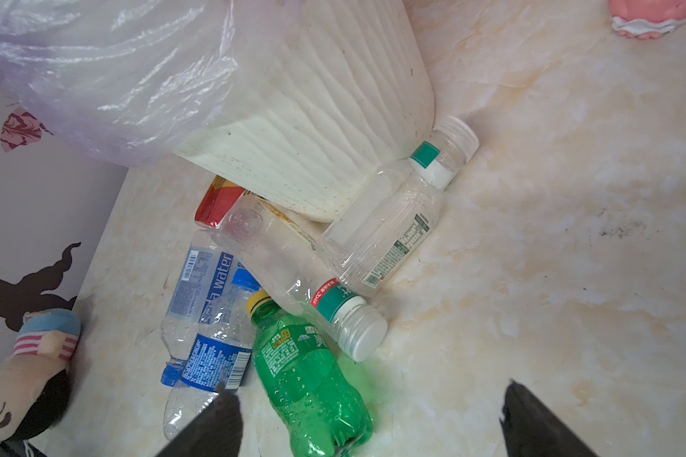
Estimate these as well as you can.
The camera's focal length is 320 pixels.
Operator: To come at the pink toy from its side facing the gripper, should you approach it from its right or left, in the camera's view?
Robot: Left
Operator: To drag the pink toy toward the middle of the image, which side of it do you hold, right or left?
Robot: Left
Operator: If you cropped rows off the bottom of the photo one at a time, which of the green bottle seen at 319,404 or the pink toy would disappear first?
Robot: The green bottle
